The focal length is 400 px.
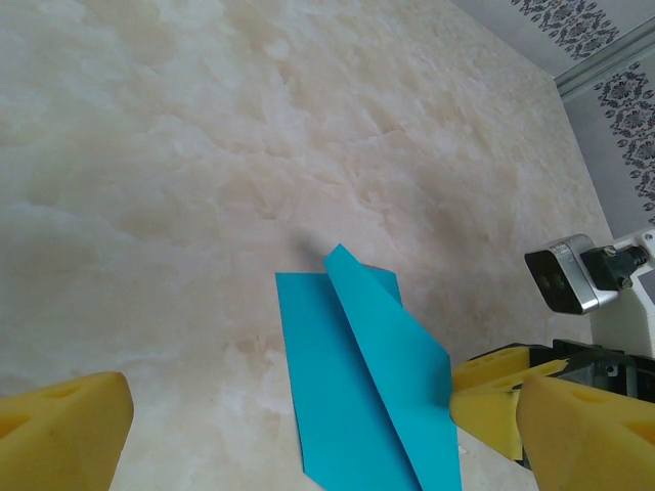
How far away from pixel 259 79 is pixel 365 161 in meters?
0.097

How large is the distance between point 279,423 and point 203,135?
16.0 centimetres

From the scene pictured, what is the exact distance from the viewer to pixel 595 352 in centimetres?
20.6

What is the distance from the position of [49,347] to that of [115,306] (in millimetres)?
28

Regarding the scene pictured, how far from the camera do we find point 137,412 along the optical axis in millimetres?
163

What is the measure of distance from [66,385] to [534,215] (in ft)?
1.616

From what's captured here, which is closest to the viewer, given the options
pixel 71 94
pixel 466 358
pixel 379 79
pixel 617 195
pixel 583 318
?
pixel 71 94

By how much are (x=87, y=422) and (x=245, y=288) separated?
0.436 ft

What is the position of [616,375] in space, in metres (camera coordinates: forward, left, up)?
(0.192, -0.143, -0.061)

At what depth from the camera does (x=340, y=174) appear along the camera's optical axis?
0.935 ft

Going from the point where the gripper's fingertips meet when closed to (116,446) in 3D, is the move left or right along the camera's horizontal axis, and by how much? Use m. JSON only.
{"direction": "left", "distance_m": 0.047}

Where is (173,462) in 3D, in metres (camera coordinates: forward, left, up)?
(0.165, 0.061, -0.088)

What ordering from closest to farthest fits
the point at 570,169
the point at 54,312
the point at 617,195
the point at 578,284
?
the point at 54,312 < the point at 578,284 < the point at 570,169 < the point at 617,195

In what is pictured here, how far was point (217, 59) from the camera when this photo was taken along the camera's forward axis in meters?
0.250

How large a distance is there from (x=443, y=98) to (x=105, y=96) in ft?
1.101

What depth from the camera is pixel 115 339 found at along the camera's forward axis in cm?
16.7

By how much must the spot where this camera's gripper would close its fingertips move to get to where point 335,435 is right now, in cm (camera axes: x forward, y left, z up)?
(12.0, -0.7, -6.5)

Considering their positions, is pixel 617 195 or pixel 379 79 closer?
pixel 379 79

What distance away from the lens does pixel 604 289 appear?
0.697 feet

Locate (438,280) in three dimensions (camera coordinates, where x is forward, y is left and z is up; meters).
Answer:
(0.313, -0.092, -0.025)

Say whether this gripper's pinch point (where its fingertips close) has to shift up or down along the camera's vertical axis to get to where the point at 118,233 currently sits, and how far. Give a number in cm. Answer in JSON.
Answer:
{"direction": "up", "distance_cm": 4.1}

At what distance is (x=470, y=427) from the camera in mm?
205

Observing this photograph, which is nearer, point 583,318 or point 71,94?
point 71,94

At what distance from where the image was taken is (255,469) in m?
0.184

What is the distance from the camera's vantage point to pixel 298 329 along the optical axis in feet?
0.727

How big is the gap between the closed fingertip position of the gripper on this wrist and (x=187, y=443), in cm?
10.7

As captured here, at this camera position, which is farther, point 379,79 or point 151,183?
point 379,79
